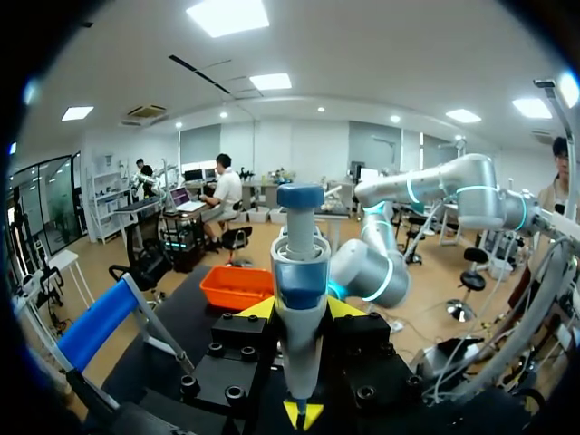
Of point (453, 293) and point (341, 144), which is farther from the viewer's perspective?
point (341, 144)

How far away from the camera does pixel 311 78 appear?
2397 millimetres

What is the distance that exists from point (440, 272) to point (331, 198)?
1.882 metres

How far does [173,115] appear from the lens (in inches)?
126.35

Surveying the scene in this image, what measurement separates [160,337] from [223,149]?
5.772 metres

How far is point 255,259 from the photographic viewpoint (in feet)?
8.076

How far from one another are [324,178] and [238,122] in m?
3.162

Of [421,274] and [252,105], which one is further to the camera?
[252,105]

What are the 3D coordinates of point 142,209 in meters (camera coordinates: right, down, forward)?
(-2.373, -0.247, 2.221)

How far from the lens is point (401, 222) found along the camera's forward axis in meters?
4.143

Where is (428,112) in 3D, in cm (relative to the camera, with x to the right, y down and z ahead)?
(278.6, -243.4, 290.1)

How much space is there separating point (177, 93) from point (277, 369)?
3.867 m

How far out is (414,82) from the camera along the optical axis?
187.2cm

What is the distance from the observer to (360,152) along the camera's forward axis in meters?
5.013

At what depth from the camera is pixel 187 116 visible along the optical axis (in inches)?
139.14

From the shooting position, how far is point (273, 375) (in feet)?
1.238

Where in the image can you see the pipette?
(299, 290)
